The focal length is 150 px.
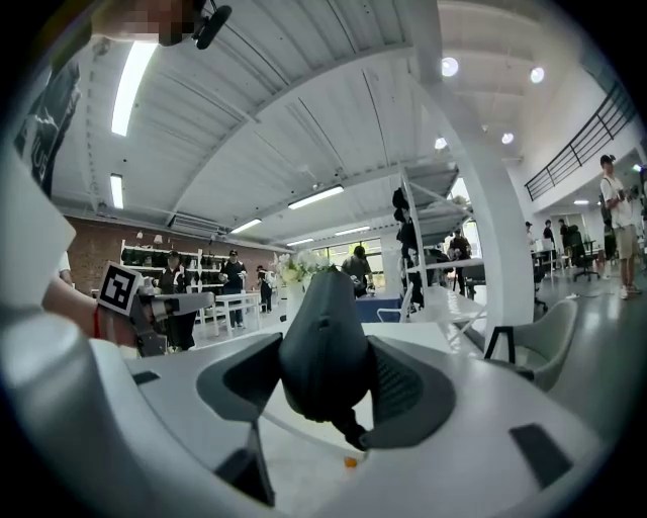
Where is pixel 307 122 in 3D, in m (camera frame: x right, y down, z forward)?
(-0.235, -1.802, 1.595)

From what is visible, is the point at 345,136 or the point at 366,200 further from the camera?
the point at 366,200

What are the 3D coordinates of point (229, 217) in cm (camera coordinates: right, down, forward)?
(-278.3, -125.6, 392.3)

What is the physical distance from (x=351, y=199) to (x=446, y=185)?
8.736 feet

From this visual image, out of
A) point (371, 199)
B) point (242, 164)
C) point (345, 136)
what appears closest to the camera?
point (345, 136)

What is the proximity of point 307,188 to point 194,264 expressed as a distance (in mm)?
3608

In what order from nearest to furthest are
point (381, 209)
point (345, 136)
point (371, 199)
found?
point (345, 136) < point (371, 199) < point (381, 209)

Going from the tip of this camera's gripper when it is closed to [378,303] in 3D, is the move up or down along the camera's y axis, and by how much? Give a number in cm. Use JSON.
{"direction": "down", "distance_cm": 53.3}

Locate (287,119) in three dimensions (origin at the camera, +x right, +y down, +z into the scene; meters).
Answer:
(-0.486, -1.791, 1.508)

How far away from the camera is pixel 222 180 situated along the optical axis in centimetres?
242.9

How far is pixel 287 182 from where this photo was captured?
2.868m

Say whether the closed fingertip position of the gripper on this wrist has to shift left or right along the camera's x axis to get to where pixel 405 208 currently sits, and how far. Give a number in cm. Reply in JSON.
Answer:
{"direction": "right", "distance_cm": 80.5}

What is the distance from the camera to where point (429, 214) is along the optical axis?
3.693 ft

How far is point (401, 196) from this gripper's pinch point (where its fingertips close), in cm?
160.4

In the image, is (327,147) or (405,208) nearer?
(405,208)

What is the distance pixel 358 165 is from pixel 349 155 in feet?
1.080

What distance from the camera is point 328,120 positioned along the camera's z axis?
1.588 metres

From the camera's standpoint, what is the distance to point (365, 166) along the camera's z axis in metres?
2.552

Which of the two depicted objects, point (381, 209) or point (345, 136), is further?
point (381, 209)

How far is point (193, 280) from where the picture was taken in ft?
10.891

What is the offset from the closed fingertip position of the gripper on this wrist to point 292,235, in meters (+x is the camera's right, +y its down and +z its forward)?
(-1.158, -0.933, 5.153)

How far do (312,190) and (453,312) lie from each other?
3292 mm

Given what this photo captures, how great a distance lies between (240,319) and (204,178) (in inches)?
121.58

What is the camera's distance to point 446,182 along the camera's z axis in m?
1.299

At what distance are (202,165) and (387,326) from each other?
3083 mm

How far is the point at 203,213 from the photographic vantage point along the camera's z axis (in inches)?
136.42

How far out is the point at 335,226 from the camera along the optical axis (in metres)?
5.014
